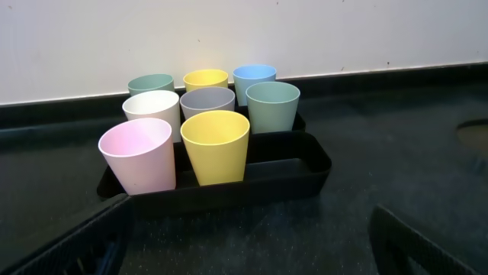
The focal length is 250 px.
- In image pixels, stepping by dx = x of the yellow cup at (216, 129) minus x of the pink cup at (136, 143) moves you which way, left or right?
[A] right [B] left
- [A] right
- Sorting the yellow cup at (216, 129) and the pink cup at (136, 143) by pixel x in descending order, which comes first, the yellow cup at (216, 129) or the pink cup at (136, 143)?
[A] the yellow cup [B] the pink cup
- [A] the yellow cup
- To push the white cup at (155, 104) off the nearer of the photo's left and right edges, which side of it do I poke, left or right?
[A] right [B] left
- [A] right
